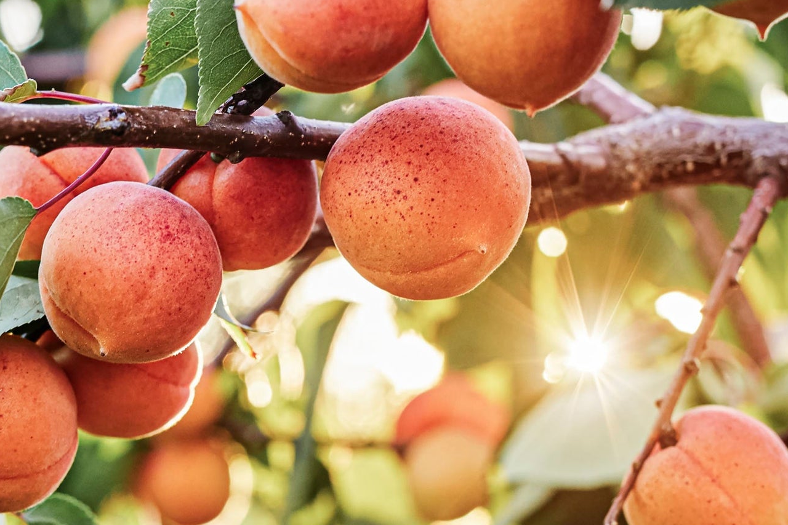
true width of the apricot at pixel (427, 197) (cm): 5
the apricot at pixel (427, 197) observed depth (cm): 39
